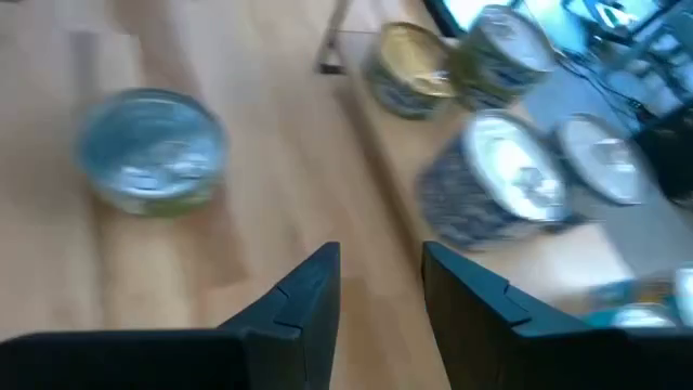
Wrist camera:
What's the distance to pixel 145,129 from the camera position, in centimeters? Return JSON.

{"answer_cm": 22.8}

I need to know which of pixel 595,140 and pixel 247,21 is farther from the camera. Return JSON.

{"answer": "pixel 247,21"}

What's the distance between pixel 274,302 and pixel 247,186, in centimeters? Return JSON.

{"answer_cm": 21.7}

So how far away from us is pixel 274,302 in this picture, in centimeters? Return JSON.

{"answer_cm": 6.7}

What's the distance between pixel 247,21 and pixel 90,239, in centimeters? Return JSON.

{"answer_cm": 25.2}

